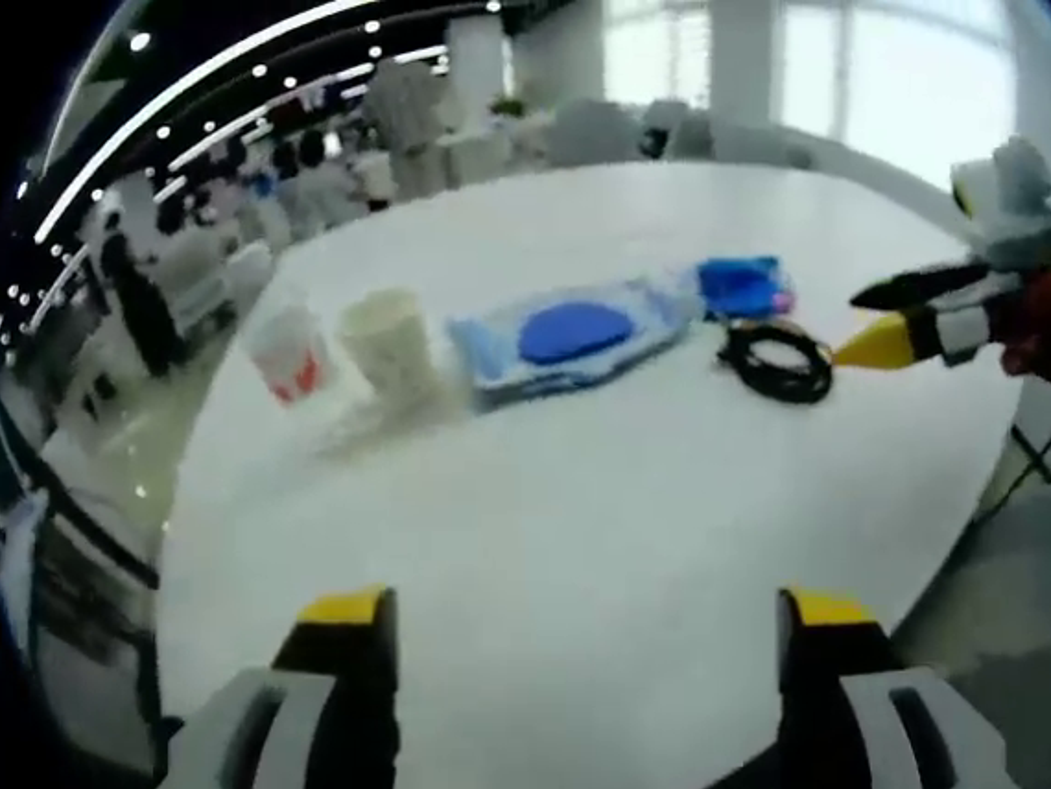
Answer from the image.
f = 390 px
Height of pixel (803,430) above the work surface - 0.0cm
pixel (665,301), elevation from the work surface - 1.7cm
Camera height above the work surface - 21.0cm
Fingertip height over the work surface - 8.4cm
